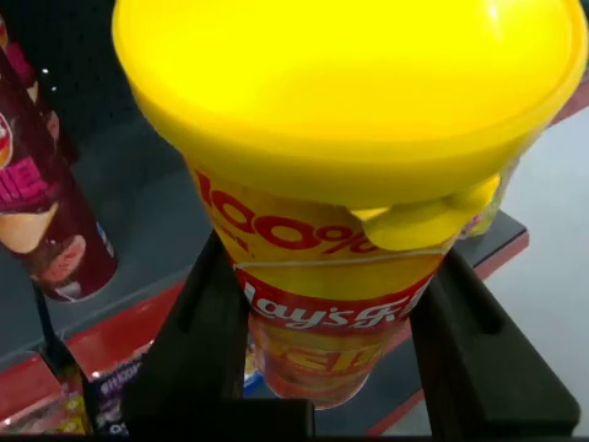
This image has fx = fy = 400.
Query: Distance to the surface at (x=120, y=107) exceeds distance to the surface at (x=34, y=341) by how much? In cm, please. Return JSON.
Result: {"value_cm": 22.4}
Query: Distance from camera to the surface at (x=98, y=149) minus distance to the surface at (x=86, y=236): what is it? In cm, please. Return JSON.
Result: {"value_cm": 18.6}
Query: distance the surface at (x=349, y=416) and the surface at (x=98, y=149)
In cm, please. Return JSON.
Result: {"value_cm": 92.2}
